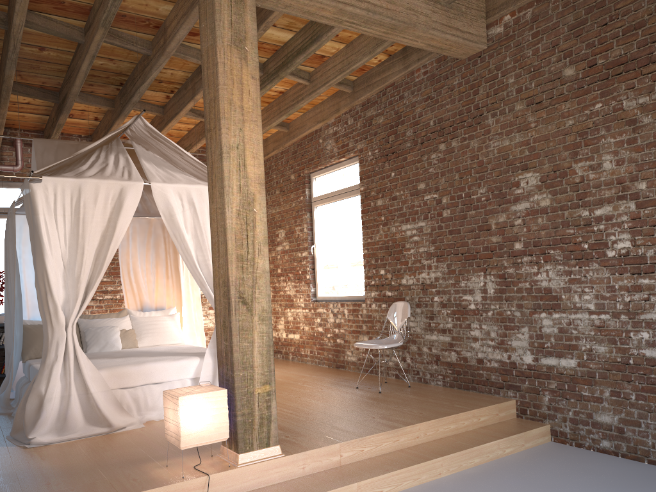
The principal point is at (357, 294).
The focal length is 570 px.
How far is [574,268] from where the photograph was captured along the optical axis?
4.52m

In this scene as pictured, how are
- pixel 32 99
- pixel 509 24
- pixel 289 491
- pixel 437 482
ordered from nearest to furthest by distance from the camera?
pixel 289 491 → pixel 437 482 → pixel 509 24 → pixel 32 99

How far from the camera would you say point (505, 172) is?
16.5ft

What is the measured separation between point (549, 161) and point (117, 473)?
3.96 m

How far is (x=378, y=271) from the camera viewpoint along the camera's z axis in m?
6.63

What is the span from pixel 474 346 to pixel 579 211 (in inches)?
64.4

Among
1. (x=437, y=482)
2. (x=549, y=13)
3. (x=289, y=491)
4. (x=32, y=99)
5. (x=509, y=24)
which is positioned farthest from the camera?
(x=32, y=99)

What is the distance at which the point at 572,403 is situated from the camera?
15.1 feet

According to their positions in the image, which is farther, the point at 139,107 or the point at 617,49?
the point at 139,107

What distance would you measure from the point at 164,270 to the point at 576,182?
508 cm

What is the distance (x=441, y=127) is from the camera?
5650 millimetres

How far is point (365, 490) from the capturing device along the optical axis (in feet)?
12.0

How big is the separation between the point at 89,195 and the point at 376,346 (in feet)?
9.64

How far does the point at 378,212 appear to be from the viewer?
21.5 feet

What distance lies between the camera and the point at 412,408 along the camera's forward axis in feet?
16.2

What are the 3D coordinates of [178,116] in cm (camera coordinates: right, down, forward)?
(-212, -211, 670)

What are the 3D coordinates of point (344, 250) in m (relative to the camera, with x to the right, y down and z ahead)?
(-0.16, -0.58, 7.35)

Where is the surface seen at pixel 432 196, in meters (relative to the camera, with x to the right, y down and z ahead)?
(0.78, -1.01, 5.81)

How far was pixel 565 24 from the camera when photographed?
447 centimetres

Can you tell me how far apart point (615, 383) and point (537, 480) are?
1012mm

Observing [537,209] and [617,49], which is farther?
[537,209]

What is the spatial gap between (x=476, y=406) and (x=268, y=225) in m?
5.12

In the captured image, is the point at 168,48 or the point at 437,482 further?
the point at 168,48
